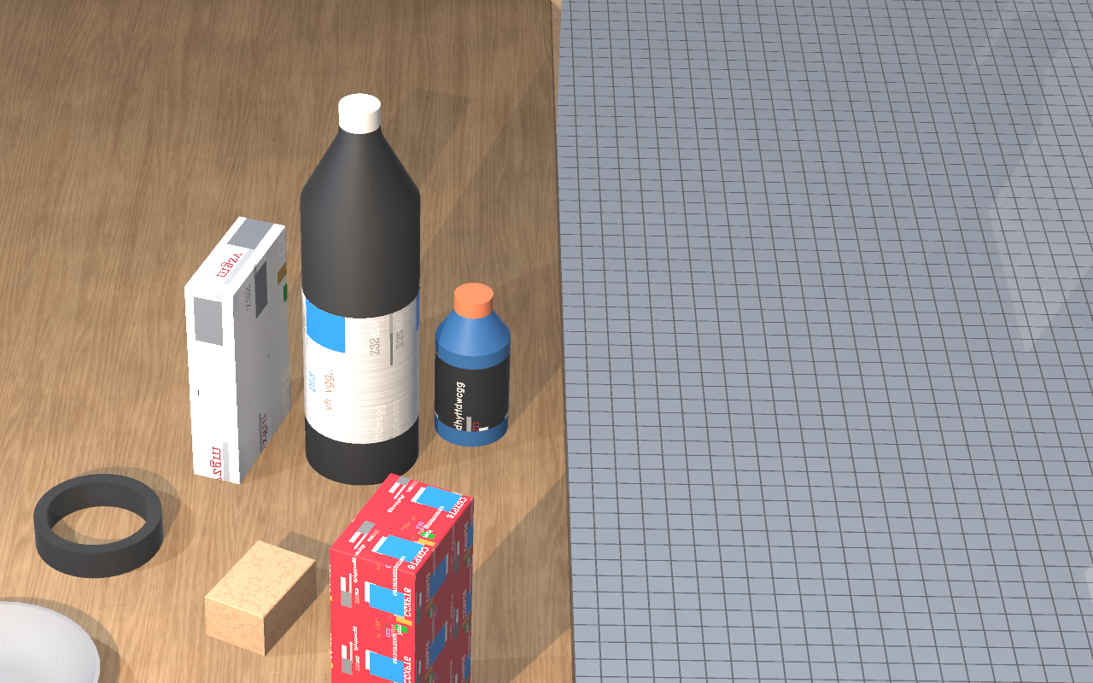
From where the picture was taken, the bottle near (360, 304) is about 6.9 ft away.
The depth of the box near (260, 598) is 6.6 ft.
The depth of pixel (254, 356) is 7.1 ft.
